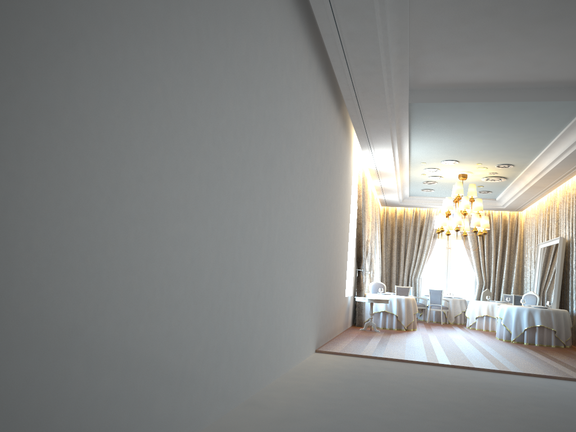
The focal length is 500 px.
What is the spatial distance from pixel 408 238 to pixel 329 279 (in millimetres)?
10461

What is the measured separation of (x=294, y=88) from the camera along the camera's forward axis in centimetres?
578

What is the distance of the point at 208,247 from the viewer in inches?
139

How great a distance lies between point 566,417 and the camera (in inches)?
188

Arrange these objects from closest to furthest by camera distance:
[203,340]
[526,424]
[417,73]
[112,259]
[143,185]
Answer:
[112,259] → [143,185] → [203,340] → [526,424] → [417,73]

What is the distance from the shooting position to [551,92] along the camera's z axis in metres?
8.31

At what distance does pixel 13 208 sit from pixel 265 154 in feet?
10.3

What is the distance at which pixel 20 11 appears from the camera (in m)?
1.79

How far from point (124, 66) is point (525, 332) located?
11.4m

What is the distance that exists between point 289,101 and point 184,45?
266 cm

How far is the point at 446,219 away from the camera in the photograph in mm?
14158

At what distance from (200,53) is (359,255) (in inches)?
404

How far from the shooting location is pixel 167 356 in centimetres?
299

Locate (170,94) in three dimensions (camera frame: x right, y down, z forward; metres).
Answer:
(-0.68, -0.70, 2.89)

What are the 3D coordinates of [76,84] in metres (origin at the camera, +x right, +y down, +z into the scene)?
(-0.89, -0.55, 2.09)

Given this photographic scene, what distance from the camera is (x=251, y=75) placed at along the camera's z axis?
14.1 feet

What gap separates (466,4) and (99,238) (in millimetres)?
5572

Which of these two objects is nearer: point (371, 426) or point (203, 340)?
point (203, 340)

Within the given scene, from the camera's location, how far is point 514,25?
648 cm

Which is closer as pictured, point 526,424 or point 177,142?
point 177,142

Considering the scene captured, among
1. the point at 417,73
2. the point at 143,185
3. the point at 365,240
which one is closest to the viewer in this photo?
the point at 143,185

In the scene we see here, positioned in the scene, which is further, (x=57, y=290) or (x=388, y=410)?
(x=388, y=410)

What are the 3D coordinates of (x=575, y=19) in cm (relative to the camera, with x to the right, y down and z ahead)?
(361, -246, 626)
